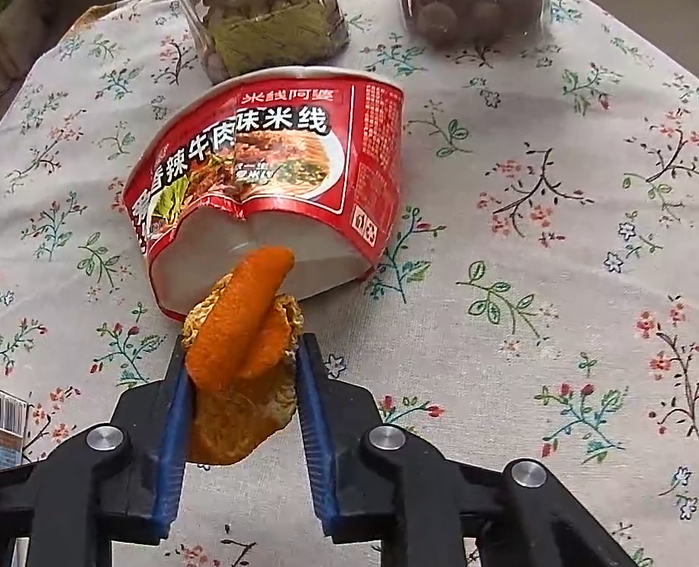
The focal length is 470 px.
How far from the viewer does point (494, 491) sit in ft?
0.254

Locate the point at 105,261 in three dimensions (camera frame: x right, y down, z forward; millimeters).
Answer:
(-128, -10, 226)

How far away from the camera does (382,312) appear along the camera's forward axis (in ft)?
0.635

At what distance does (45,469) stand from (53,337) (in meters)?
0.184

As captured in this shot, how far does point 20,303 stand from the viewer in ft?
0.740

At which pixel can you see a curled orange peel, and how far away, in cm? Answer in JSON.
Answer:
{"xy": [249, 325], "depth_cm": 9.6}

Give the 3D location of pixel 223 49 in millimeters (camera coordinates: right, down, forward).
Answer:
(-69, -136, 242)

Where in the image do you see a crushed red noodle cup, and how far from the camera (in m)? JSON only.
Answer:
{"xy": [272, 180], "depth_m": 0.157}

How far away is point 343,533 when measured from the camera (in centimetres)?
7.0

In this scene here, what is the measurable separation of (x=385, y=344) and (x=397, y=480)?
0.113 meters

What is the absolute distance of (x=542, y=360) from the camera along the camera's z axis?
0.173m

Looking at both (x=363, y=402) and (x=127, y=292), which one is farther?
(x=127, y=292)

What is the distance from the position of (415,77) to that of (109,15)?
28.8 centimetres

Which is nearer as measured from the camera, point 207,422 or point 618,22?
point 207,422

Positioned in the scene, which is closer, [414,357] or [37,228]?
[414,357]

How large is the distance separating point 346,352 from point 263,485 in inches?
2.45

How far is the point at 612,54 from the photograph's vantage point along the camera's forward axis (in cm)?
23.7

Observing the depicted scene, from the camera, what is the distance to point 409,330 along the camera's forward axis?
0.188 meters

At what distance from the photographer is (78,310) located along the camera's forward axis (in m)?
0.216
